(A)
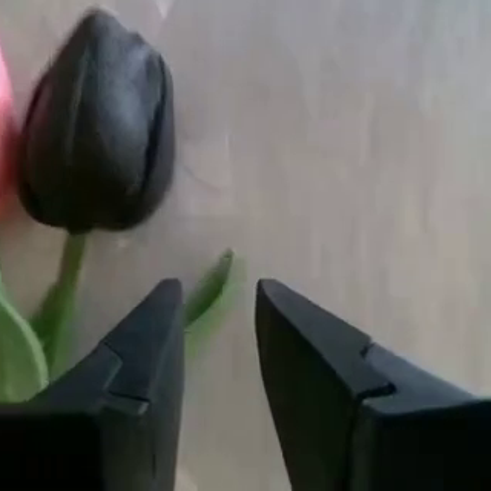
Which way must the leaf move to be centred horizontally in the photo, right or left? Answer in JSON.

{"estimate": "right"}

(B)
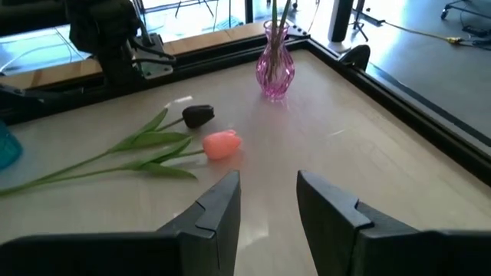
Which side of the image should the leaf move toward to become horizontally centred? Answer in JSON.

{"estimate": "right"}

